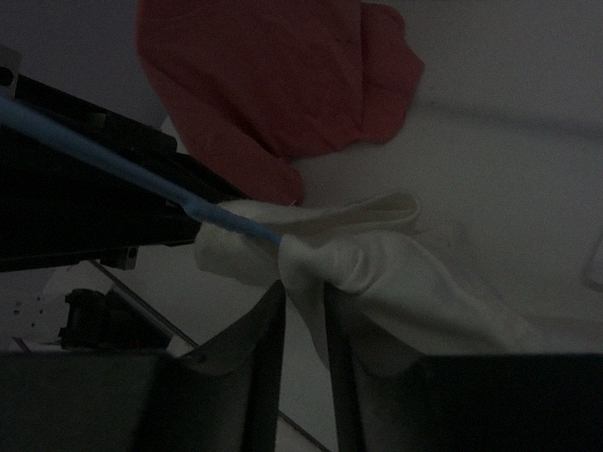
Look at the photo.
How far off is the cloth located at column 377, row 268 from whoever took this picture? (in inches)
5.6
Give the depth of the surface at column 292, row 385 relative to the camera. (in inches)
19.7
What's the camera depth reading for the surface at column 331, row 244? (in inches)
5.5
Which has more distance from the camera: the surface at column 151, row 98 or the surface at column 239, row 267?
surface at column 151, row 98
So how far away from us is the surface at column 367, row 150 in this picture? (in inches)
22.6
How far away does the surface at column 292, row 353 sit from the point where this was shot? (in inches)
20.3
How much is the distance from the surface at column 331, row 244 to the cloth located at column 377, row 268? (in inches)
0.8
